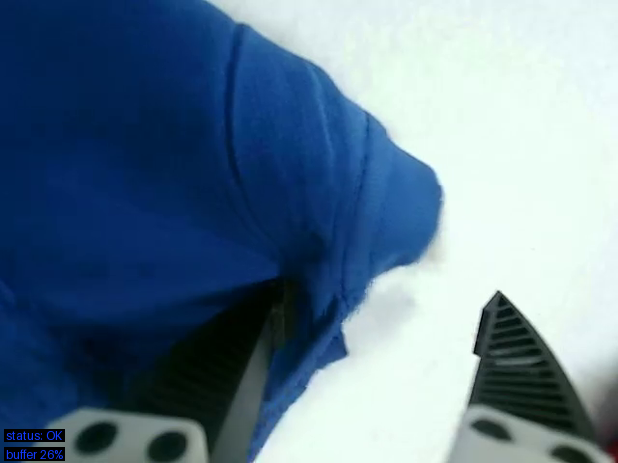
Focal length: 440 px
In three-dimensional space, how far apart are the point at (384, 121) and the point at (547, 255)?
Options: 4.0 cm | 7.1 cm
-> 7.1 cm
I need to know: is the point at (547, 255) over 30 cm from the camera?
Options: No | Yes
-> No
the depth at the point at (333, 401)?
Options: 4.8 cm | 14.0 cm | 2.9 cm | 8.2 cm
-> 14.0 cm
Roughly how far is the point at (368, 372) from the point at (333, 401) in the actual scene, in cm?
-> 1.4 cm
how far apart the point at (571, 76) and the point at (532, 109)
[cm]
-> 1.6 cm
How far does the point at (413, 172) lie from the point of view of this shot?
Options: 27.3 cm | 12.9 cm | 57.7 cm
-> 12.9 cm
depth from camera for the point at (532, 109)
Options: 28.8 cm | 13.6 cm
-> 13.6 cm
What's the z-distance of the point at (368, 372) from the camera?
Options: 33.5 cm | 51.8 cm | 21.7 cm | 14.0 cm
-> 14.0 cm
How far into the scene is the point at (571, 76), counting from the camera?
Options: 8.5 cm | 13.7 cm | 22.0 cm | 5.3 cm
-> 13.7 cm
